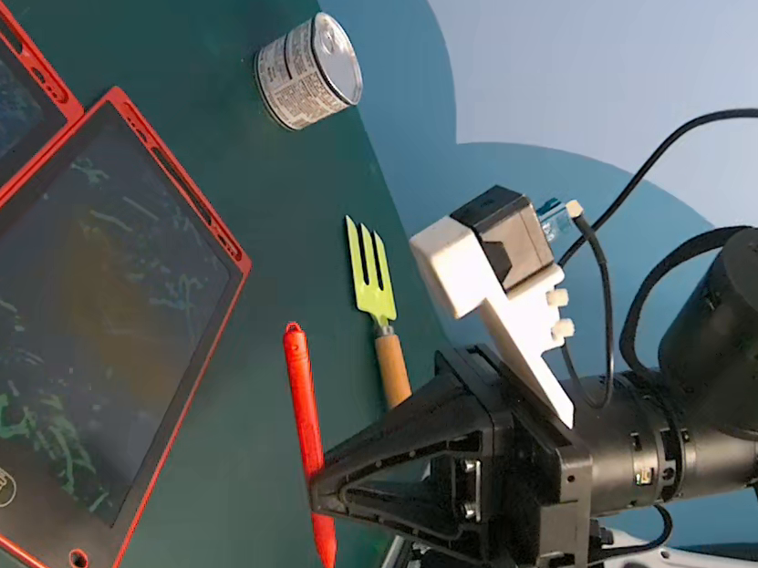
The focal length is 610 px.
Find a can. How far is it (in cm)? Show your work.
Location: (308, 66)
Edges: (261, 96), (353, 50)
Span in the image = √((353 − 261)² + (96 − 50)²) = 103 px
Real span ≈ 8.5 cm
Distance from the camera = focal length × real span ÷ span in the image = 610 × 8.5 ÷ 103 = 50.3 cm
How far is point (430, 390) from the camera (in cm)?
27.8
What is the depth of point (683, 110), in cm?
58.5
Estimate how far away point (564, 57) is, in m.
0.609
